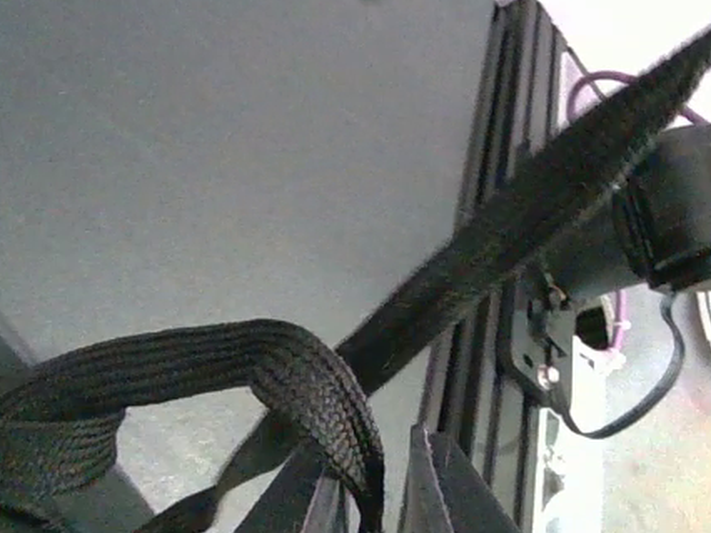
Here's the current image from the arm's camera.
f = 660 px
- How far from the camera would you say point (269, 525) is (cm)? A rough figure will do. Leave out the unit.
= 7
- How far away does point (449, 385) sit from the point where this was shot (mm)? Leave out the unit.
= 344
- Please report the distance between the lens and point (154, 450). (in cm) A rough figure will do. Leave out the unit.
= 21
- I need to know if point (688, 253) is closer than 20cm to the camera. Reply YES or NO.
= NO
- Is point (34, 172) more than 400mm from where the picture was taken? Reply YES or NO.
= NO
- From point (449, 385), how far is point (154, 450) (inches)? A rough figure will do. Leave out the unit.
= 7
